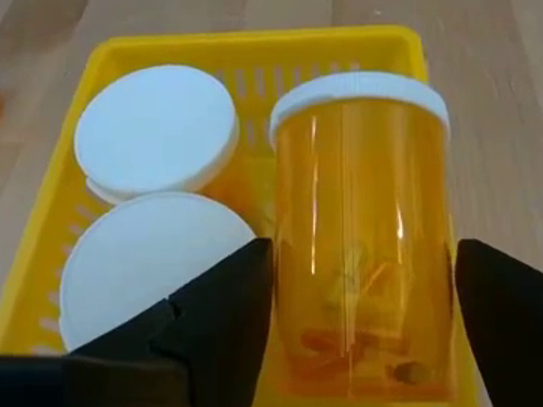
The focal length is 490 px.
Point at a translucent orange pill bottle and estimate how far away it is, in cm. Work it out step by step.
Position in the image: (359, 123)
Edge pixels: (357, 72), (366, 398)
Size in pixels = sqrt((366 - 357)^2 + (398 - 72)^2) = 326 px
Actual size ≈ 6.5 cm
Distance = focal length * actual size / size in pixels = 490 * 6.5 / 326 = 9.8 cm
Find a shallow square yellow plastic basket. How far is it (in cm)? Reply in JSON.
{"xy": [263, 60], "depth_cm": 17.6}
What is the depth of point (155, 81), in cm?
15.1
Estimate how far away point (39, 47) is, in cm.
26.3
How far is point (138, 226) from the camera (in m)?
0.124
